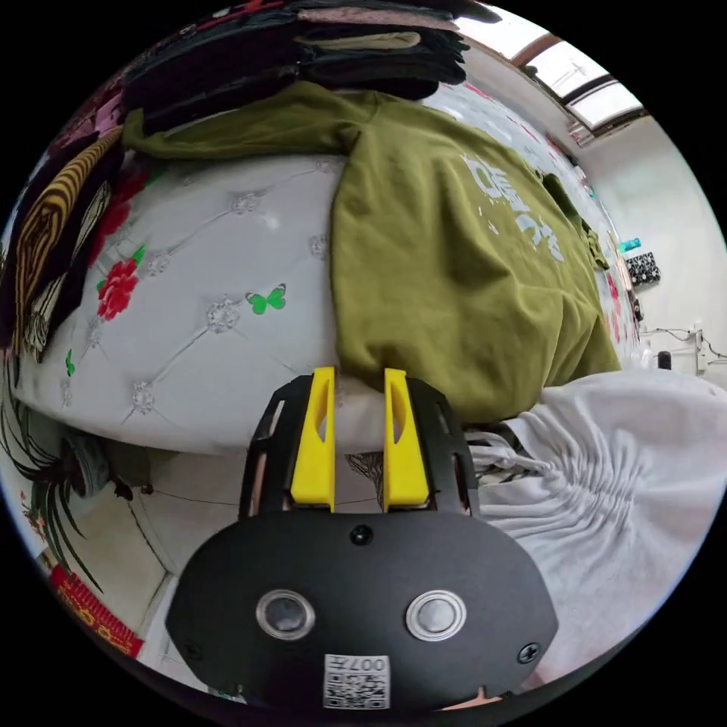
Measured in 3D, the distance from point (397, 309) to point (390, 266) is 4.4 centimeters.
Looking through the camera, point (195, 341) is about 14.8 centimeters away.
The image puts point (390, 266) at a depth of 18.6 centimeters.
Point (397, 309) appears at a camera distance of 18.2 centimeters.
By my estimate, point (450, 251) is 19.7 centimeters from the camera.
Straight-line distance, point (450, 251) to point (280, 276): 17.4 centimeters.
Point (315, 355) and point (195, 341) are 10.8 centimeters apart.
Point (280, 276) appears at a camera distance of 17.2 centimeters.
